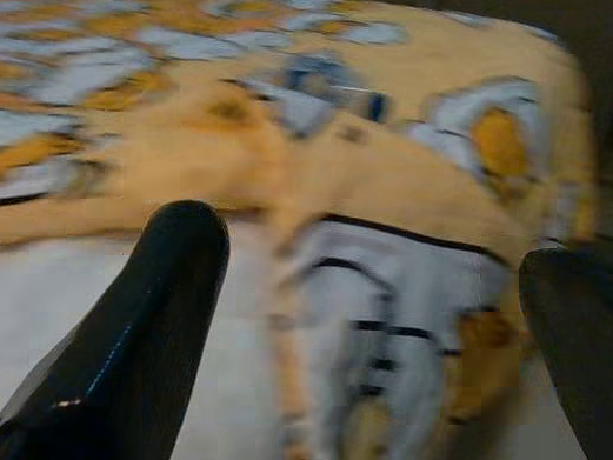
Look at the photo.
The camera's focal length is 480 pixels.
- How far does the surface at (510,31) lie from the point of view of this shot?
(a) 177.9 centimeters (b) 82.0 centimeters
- (b) 82.0 centimeters
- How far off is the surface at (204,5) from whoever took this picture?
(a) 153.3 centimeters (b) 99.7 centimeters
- (b) 99.7 centimeters
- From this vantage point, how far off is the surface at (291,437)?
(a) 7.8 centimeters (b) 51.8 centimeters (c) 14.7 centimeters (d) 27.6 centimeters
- (d) 27.6 centimeters
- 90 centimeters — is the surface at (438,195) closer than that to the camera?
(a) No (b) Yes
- (b) Yes
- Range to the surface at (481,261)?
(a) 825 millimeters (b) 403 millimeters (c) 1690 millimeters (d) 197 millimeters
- (b) 403 millimeters
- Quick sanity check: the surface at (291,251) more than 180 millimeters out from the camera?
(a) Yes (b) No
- (a) Yes
